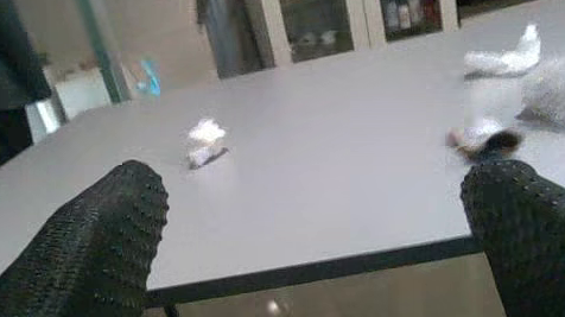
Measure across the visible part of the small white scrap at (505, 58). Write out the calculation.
Physical size ≈ 9.0 cm
Opposite edges: (472, 74), (540, 42)
Apparent size = √((540 − 472)² + (74 − 42)²) = 75 px
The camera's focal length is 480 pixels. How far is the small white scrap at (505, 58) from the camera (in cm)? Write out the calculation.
Depth = focal length × physical size / apparent size = 480 × 9.0 / 75 = 57.6 cm
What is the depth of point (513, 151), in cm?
36.8
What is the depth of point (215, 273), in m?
0.31
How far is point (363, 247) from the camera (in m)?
0.30
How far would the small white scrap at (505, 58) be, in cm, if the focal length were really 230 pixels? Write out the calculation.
Depth = focal length × physical size / apparent size = 230 × 9.0 / 75 = 27.6 cm
